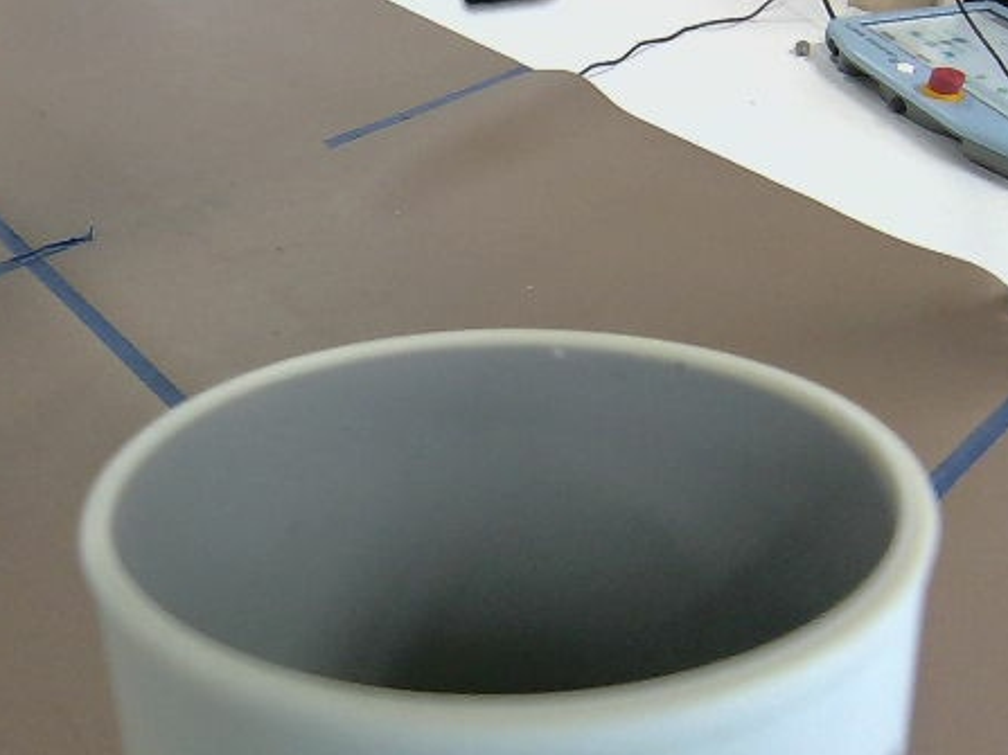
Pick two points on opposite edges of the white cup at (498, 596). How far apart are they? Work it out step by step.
Actual span ≈ 8.0 cm
Opposite edges: (93, 596), (925, 596)
Span in the image = 925 - 93 = 832 px
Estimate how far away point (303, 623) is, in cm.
13.2
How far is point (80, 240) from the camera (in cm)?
58.5
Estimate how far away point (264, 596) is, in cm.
12.9
